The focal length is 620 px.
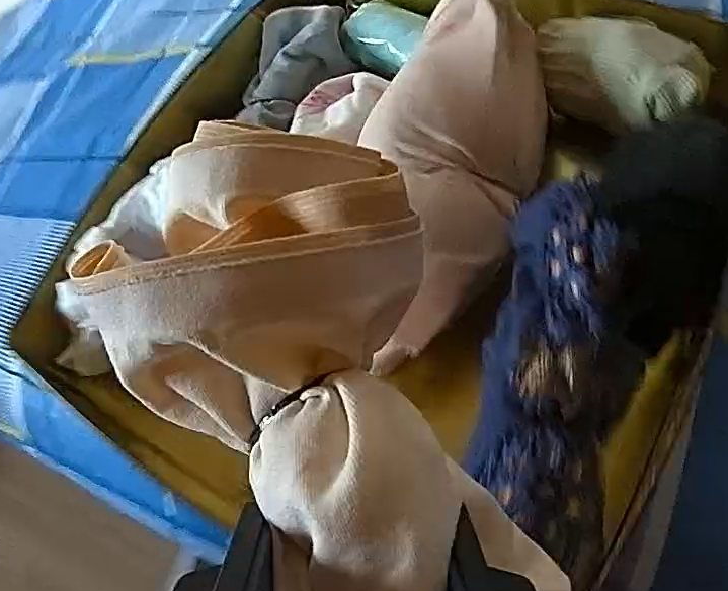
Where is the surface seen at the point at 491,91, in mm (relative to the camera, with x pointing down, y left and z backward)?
(-87, -54, -252)

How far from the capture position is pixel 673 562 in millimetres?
201

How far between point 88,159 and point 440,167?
31.9 cm

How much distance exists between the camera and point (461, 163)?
9.89 inches

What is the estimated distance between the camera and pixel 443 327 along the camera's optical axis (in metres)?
0.252

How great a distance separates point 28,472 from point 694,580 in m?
0.992

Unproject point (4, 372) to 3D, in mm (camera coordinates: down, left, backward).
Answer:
(50, 248, -378)

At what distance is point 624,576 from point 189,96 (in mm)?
327

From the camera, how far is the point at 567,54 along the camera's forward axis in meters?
0.268

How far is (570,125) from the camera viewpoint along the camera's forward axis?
0.936ft

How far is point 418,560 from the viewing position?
3.66 inches

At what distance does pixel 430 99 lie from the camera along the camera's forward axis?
251 mm

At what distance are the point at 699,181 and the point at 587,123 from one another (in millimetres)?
97

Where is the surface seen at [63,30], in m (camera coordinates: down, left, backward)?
(-0.288, 0.319, -0.571)

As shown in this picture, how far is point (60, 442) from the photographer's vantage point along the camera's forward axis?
341 millimetres

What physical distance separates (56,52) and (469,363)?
54.5 centimetres

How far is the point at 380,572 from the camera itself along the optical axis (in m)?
0.093
